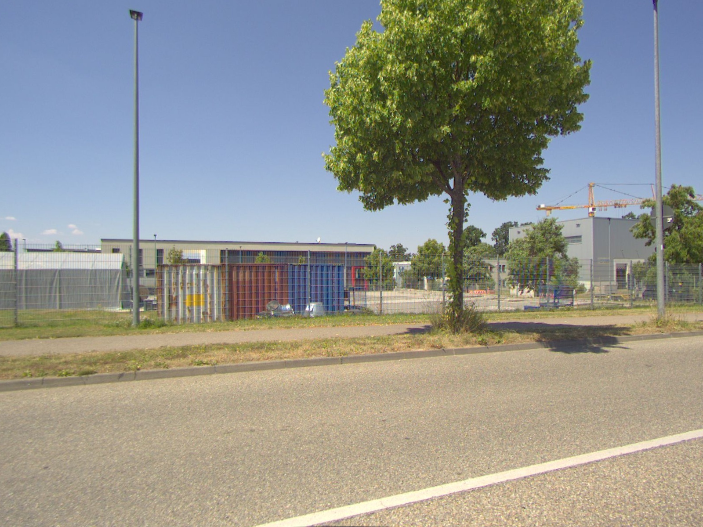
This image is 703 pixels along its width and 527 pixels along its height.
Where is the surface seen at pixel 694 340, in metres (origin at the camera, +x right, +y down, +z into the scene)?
(7.17, 1.54, 9.05)

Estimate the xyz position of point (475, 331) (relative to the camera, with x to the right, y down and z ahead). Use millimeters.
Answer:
(2387, 1262, 8332)

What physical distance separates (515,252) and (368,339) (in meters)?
42.0

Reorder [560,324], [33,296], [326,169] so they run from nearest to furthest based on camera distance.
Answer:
1. [326,169]
2. [560,324]
3. [33,296]

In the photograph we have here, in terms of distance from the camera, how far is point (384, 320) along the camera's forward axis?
11.9 m

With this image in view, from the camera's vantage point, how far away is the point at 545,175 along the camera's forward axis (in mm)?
9865

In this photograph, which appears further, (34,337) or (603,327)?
(603,327)

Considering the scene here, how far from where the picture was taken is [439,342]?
25.1ft

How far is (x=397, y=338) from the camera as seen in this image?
7.85m

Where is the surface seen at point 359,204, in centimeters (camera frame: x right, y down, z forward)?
(16, -117, 891)

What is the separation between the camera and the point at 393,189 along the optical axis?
8.60 meters

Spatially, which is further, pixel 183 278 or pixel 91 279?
pixel 91 279

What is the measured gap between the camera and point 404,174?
890 centimetres

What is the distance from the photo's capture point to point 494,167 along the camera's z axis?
9440mm

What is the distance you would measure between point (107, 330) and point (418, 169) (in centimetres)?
744

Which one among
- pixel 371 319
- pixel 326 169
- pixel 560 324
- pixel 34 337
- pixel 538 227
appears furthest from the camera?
pixel 538 227

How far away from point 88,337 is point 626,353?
1025cm

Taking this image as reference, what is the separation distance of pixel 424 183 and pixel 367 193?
4.03 feet

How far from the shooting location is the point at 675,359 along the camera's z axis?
7121mm

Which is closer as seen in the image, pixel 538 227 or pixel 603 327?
pixel 603 327

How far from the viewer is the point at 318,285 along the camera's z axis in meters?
18.1

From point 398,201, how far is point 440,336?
9.16 feet

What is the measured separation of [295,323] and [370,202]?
399 cm
